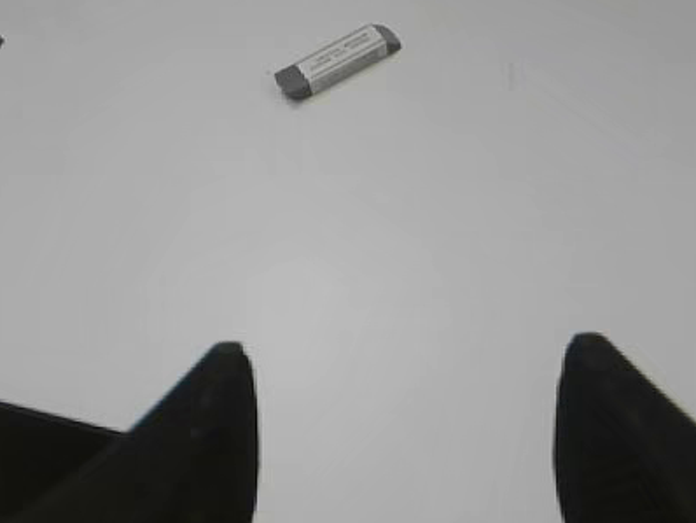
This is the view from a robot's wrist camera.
Along the gripper's pointing direction, how far is the fingertip plane from the eraser at pixel <369, 44> (cm)? Roughly is fine. Digits only. -> 32
